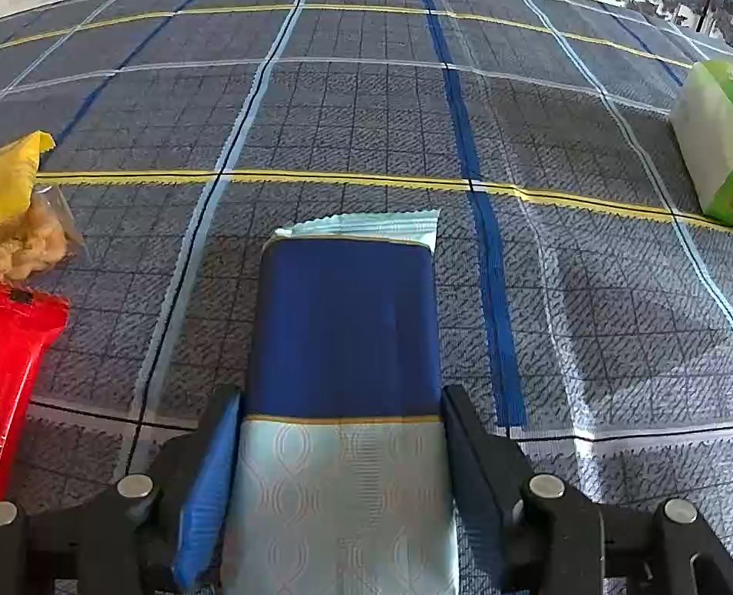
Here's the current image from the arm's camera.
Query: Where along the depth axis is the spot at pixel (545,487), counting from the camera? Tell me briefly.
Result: The camera sees the spot at pixel (545,487) at a depth of 77 mm.
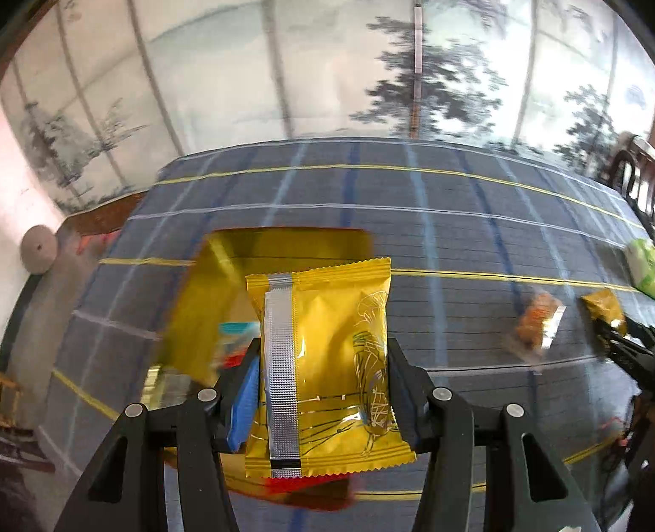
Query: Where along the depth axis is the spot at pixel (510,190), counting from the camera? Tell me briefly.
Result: The camera sees the spot at pixel (510,190) at a depth of 357 mm.
